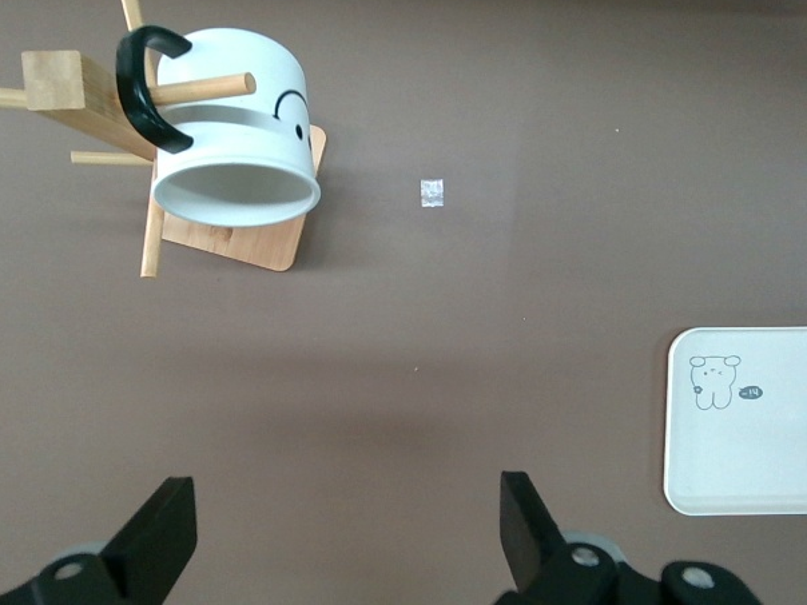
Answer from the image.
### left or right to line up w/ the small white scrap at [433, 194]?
Right, no doubt.

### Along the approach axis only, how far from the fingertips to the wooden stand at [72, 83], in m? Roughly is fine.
It's 0.08 metres.

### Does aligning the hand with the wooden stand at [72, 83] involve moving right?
nope

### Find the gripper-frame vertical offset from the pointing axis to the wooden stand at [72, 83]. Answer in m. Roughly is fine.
It's 0.15 metres up in the gripper's frame.

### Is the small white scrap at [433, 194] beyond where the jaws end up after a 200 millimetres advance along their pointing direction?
yep

